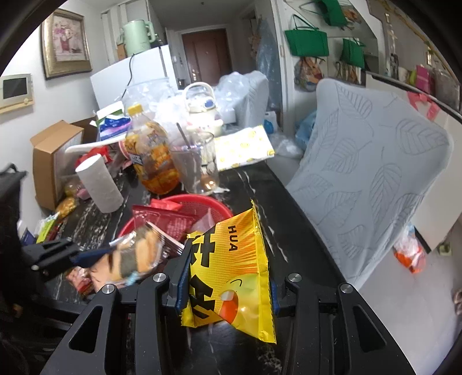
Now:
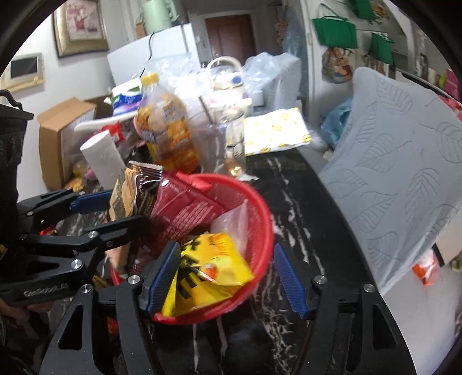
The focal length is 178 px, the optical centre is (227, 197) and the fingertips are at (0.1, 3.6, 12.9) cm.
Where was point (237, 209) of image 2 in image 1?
[205, 218]
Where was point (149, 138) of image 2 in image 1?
[136, 161]
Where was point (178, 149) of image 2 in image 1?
[161, 169]
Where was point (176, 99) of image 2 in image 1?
[158, 127]
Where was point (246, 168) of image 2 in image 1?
[219, 182]
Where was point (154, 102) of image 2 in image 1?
[140, 130]
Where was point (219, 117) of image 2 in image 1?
[195, 140]
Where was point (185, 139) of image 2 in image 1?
[167, 160]
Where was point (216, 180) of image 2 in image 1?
[187, 199]
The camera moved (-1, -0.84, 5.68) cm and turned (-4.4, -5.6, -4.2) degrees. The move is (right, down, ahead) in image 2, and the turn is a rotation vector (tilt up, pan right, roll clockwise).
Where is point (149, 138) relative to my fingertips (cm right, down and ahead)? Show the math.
In image 1: (136, 161)
Lens distortion: too large to triangulate
Depth by eye ≈ 28.3 cm
Right of the camera ≈ -13.9 cm
Down from the camera ≈ -10.4 cm
Offset = (right, down, depth) − fingertips = (-13.9, -10.4, 28.3) − (0.1, 3.6, 12.9) = (-14.0, -14.0, 15.4) cm
Between the fingers? no
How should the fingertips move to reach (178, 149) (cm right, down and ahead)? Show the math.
In image 1: (161, 169)
Lens distortion: small
Without the rotation = (161, 169) rotated by (4.4, 5.6, 4.2) degrees = (182, 152)
Parallax in x = 182 − 178 = 4 px, too small to triangulate
Depth by eye ≈ 29.0 cm
Right of the camera ≈ -8.4 cm
Down from the camera ≈ -8.2 cm
Offset = (right, down, depth) − fingertips = (-8.4, -8.2, 29.0) − (0.1, 3.6, 12.9) = (-8.5, -11.8, 16.1) cm
Between the fingers? no
